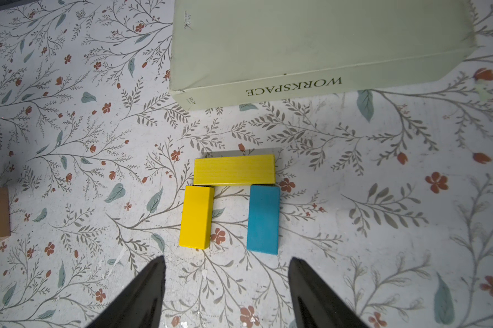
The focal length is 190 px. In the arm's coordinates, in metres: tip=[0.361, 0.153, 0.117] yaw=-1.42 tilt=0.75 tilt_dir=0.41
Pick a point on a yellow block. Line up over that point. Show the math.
Yellow block: at (245, 170)
Spot straight below the gripper: (252, 244)
Gap right in the image ≈ -0.006 m
Gap up in the image ≈ 0.070 m
Image right, in the arm's axes = (cos(yaw), sin(yaw)) = (cos(-1.42), sin(-1.42)) = (0.150, -0.989)
Image up, in the arm's axes = (-sin(yaw), cos(yaw)) = (0.989, 0.150)
Move = gap right * image right + gap up * image up = -0.006 * (0.150, -0.989) + 0.070 * (0.989, 0.150) = (0.068, 0.016) m
Target = tip + move = (0.361, 0.153) + (0.068, 0.016) = (0.429, 0.169) m
Distance to move = sqrt(0.068^2 + 0.016^2) = 0.070 m
Lined up to begin with (within 0.02 m)? 0.070 >= 0.02, so no
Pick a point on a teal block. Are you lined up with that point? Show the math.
Teal block: at (264, 205)
Spot straight below the gripper: (252, 244)
Gap right in the image ≈ 0.012 m
Gap up in the image ≈ 0.035 m
Image right, in the arm's axes = (cos(yaw), sin(yaw)) = (cos(-1.42), sin(-1.42)) = (0.150, -0.989)
Image up, in the arm's axes = (-sin(yaw), cos(yaw)) = (0.989, 0.150)
Move = gap right * image right + gap up * image up = 0.012 * (0.150, -0.989) + 0.035 * (0.989, 0.150) = (0.036, -0.007) m
Target = tip + move = (0.361, 0.153) + (0.036, -0.007) = (0.397, 0.146) m
Distance to move = sqrt(0.036^2 + (-0.007)^2) = 0.037 m
Lined up (within 0.02 m)? 0.037 >= 0.02, so no
